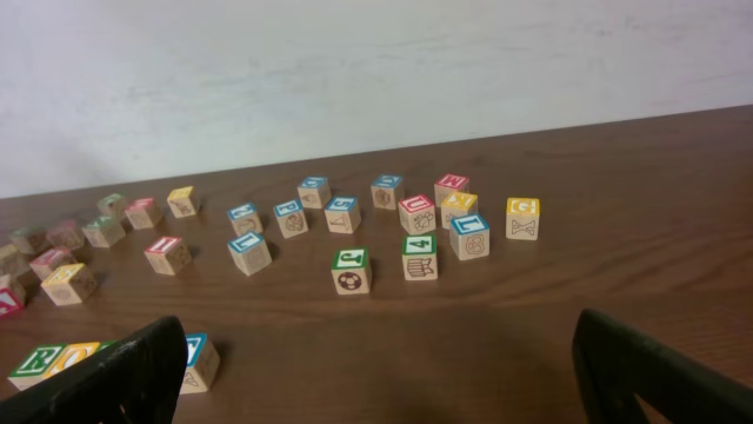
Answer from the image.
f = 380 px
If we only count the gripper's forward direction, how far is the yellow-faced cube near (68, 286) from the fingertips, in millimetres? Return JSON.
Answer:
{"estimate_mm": 245}
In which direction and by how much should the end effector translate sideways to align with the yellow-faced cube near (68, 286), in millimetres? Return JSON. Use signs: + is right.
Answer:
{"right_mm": -313}
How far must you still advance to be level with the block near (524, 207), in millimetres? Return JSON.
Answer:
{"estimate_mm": 268}
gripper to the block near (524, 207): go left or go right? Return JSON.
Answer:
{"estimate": "right"}
